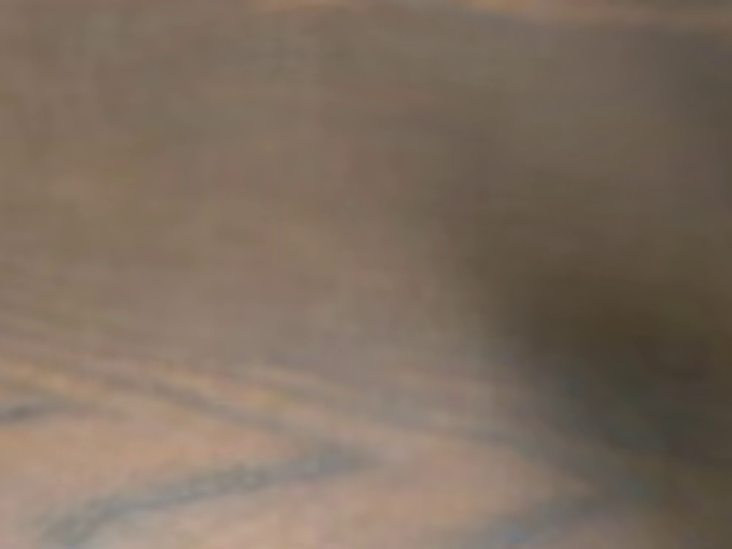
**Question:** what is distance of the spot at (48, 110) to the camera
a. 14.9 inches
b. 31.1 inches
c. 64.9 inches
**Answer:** a

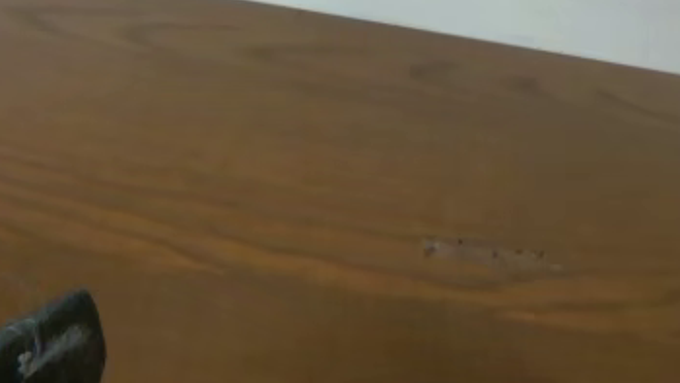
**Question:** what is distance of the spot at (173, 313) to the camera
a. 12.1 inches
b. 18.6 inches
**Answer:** a

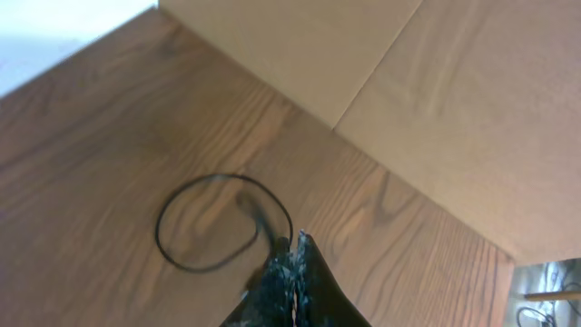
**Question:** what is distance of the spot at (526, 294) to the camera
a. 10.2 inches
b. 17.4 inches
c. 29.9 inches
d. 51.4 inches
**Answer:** d

